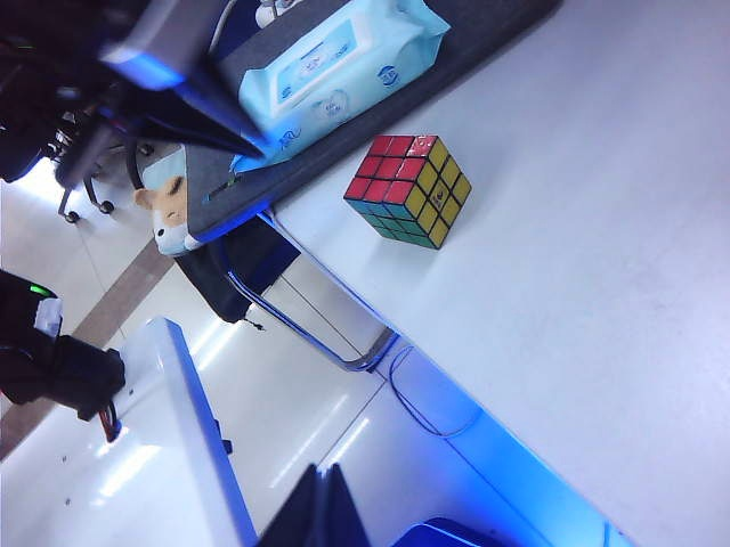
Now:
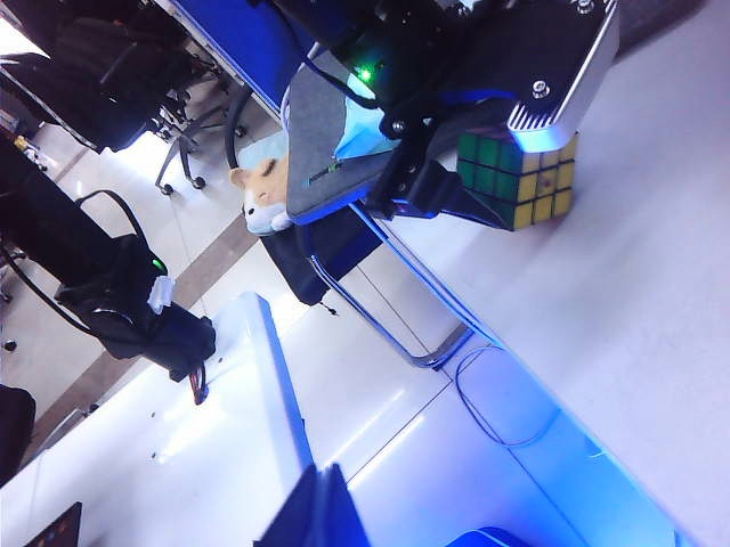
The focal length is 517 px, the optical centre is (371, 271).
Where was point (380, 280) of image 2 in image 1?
[306, 289]
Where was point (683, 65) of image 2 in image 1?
[548, 62]
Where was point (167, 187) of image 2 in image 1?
[71, 214]
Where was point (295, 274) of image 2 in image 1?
[214, 292]
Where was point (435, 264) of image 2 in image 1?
[340, 270]
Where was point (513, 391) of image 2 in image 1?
[444, 382]
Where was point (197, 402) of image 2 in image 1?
[110, 439]
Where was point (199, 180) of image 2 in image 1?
[106, 204]
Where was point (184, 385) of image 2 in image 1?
[94, 424]
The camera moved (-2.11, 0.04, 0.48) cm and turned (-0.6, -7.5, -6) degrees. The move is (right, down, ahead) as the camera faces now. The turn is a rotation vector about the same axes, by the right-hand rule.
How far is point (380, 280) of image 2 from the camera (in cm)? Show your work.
Match in image 1: (306, 289)
Lens distortion: small
Without the rotation = (306, 289) rotated by (0.6, 7.5, 6) degrees = (373, 280)
Parallax in x = 373 − 380 = -7 px, too small to triangulate
Depth by eye ≈ 163.1 cm
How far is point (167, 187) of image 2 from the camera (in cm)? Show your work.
Match in image 1: (71, 214)
Lens distortion: small
Without the rotation = (71, 214) rotated by (0.6, 7.5, 6) degrees = (162, 186)
Parallax in x = 162 − 167 = -5 px, too small to triangulate
Depth by eye ≈ 311.2 cm
